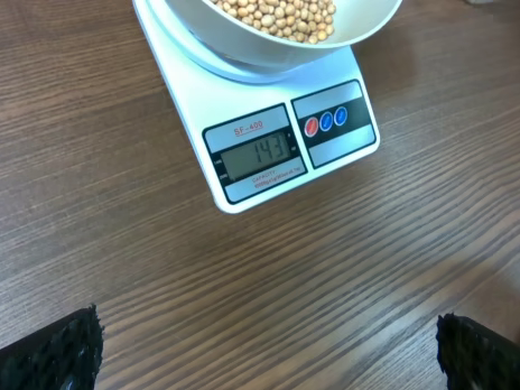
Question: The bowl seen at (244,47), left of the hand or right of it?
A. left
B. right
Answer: A. left

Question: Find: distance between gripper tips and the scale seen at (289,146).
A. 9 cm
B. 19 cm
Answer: B. 19 cm

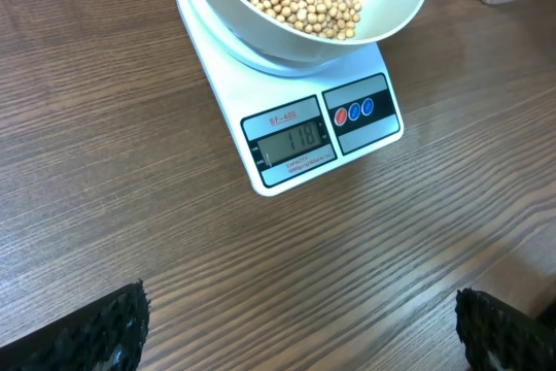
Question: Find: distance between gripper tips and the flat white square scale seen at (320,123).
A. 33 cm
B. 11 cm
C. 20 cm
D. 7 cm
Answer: C. 20 cm

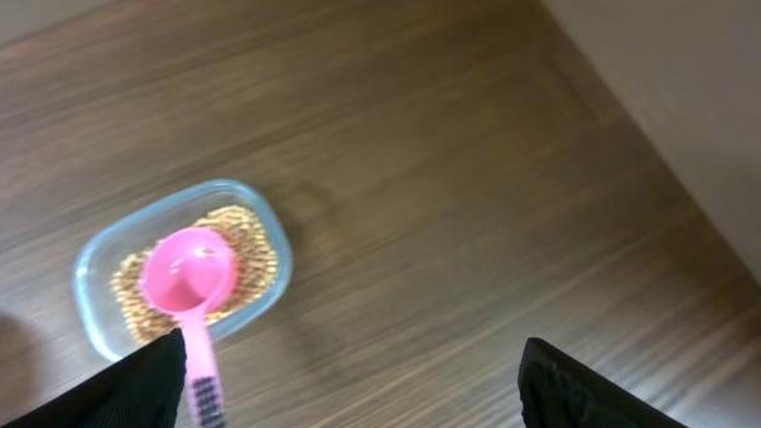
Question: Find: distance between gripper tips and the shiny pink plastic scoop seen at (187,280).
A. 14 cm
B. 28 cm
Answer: B. 28 cm

